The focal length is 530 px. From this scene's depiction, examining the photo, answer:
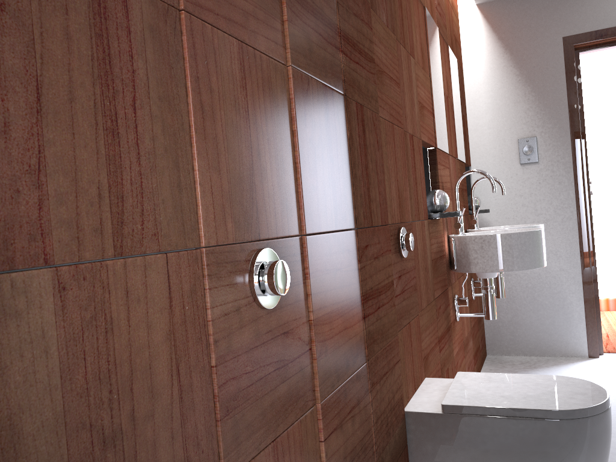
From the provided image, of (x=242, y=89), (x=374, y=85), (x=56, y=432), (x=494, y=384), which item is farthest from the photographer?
(x=374, y=85)

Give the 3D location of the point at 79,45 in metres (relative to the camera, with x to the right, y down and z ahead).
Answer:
(-0.23, -0.19, 0.55)

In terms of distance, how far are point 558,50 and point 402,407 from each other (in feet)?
2.76

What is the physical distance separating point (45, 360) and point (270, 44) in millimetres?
660

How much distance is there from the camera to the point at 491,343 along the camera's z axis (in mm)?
1154

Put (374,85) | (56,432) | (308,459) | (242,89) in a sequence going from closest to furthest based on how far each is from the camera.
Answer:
(56,432) < (242,89) < (308,459) < (374,85)

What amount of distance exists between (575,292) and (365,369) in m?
0.49

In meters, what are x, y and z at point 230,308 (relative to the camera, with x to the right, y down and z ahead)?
(-0.11, 0.11, 0.76)

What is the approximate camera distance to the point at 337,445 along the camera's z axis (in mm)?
1062

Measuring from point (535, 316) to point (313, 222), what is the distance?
1.68ft

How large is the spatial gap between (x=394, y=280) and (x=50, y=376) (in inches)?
34.1

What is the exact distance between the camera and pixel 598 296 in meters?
1.07

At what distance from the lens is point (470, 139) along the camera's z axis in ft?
3.79

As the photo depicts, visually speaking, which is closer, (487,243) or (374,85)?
(487,243)

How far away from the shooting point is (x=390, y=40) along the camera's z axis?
47.8 inches

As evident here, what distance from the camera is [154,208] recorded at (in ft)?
2.08

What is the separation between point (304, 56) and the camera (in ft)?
3.47

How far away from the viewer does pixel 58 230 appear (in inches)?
19.9

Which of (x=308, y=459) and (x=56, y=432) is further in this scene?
(x=308, y=459)

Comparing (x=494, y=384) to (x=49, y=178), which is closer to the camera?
(x=49, y=178)

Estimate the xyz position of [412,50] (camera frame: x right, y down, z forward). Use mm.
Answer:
(235, -404, 1195)

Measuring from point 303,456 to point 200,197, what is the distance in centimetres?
51

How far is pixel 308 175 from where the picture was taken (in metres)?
1.03
